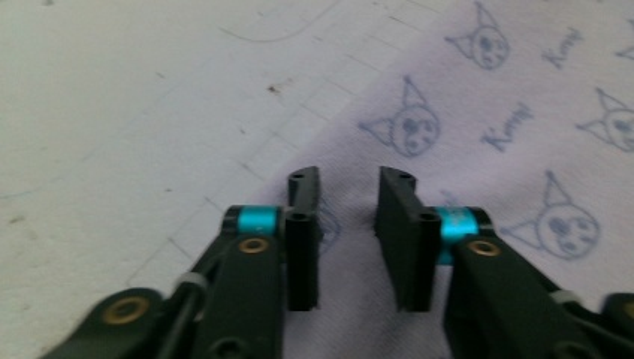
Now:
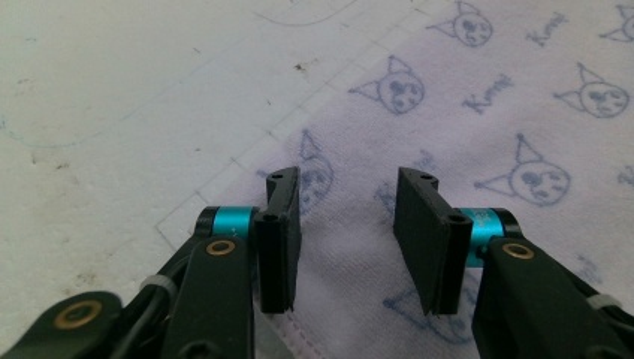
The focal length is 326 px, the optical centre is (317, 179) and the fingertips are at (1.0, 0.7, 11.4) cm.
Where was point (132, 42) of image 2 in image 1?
[89, 69]
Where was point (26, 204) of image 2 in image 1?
out of view
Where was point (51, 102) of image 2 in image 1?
[0, 144]
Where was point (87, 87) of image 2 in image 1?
[41, 124]
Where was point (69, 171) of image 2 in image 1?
[25, 225]
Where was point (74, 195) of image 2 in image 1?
[32, 252]
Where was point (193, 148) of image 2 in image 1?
[163, 189]
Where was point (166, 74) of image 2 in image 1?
[129, 104]
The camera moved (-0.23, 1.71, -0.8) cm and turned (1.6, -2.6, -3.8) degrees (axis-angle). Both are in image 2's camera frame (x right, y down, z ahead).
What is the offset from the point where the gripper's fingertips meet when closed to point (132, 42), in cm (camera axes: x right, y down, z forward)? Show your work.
In image 1: (89, 69)
Lens distortion: small
Corrected for the turn = (89, 69) rotated by (-1.6, 2.6, 3.8) degrees = (119, 68)
Disparity in y = 68 - 42 = 26 px
Pixels from centre = 68 - 179 = -111 px
Depth = (focal length * move down - pixels from centre * move ahead) / disparity = (326 * 1.71 - (-111) * (-0.8)) / 26 = (557.46 - 88.8) / 26 = 468.66 / 26 = 18.0 cm
Right of the camera ~ -10.3 cm
Down from the camera ~ -7.7 cm
Offset = (right, down, depth) - fingertips = (-10.3, -7.7, 18.0) - (1.0, 0.7, 11.4) = (-11.3, -8.4, 6.6) cm
Would closing now pinch that exact spot? no
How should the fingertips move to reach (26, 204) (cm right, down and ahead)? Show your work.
In image 1: out of view, so can't triangulate
Depth ~ 12.8 cm
Right of the camera ~ -11.6 cm
Down from the camera ~ 1.0 cm
Offset = (right, down, depth) - fingertips = (-11.6, 1.0, 12.8) - (1.0, 0.7, 11.4) = (-12.6, 0.3, 1.4) cm
Would closing now pinch that exact spot? no
